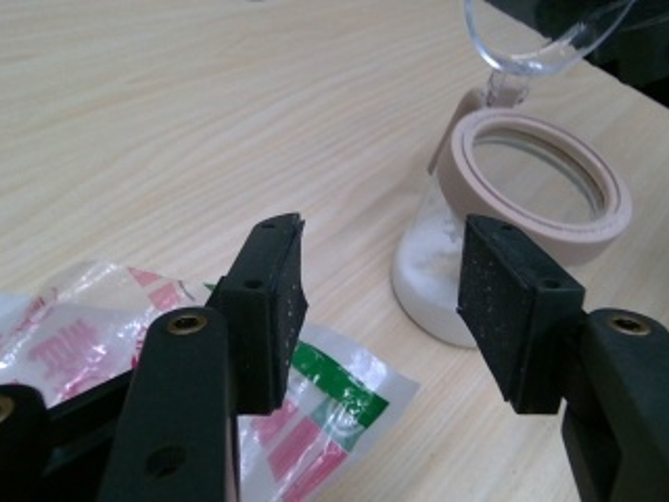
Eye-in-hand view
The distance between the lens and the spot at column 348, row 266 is 25.2 cm.
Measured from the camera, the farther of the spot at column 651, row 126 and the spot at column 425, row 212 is the spot at column 651, row 126.
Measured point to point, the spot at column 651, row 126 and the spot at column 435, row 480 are 40.5 cm apart.
